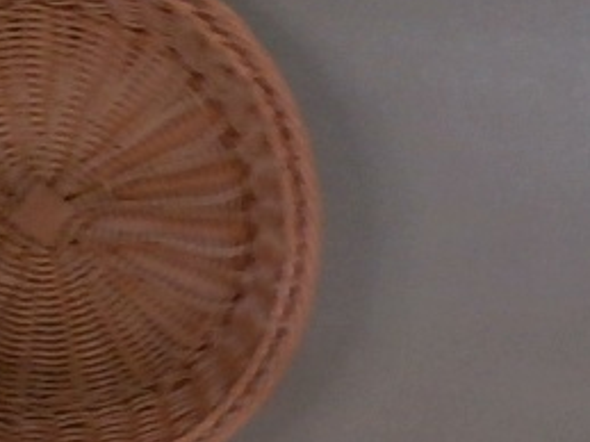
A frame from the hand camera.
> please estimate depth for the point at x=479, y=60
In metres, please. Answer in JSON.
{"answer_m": 0.475}
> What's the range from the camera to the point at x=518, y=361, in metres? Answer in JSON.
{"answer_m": 0.495}
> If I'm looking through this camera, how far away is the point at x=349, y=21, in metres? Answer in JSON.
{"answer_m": 0.474}
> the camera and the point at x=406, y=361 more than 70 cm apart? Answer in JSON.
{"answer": false}
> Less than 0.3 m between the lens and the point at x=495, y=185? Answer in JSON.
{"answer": false}
